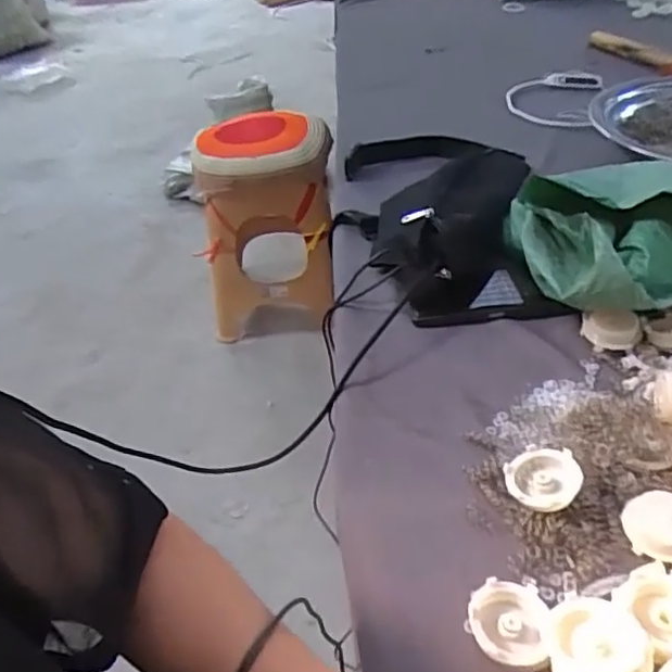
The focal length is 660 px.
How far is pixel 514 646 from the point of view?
42.8 cm

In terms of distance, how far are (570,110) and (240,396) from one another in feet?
3.293

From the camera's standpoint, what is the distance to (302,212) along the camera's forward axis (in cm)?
149.9

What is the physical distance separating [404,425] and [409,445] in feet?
0.075

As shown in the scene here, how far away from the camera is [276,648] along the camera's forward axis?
1.157 feet

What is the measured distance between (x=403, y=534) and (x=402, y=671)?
94mm

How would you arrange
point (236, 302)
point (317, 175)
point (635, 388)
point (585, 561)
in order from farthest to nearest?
point (236, 302)
point (317, 175)
point (635, 388)
point (585, 561)

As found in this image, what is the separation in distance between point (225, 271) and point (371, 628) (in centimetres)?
136.5

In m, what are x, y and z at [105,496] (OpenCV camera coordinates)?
(-0.124, 0.086, 0.355)

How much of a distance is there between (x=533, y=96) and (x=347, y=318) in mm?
702

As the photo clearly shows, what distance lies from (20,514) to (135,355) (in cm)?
158.2

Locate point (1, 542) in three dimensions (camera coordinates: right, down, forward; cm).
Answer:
(-14.4, 8.9, 28.4)

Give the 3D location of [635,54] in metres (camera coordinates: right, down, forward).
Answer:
(0.571, -0.536, 1.255)

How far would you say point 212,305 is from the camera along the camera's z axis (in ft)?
5.899

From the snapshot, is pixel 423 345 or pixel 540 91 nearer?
pixel 423 345

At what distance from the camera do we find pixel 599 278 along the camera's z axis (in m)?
0.589

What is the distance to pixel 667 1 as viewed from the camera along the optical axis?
1.550m

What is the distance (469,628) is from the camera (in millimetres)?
436

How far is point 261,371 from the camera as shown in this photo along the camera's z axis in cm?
169.4

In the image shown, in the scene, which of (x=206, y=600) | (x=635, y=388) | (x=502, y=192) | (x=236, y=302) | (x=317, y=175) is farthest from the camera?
(x=236, y=302)

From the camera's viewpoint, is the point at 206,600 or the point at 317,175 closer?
the point at 206,600

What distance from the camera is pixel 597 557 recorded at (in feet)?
1.525

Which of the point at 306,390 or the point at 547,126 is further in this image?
the point at 306,390
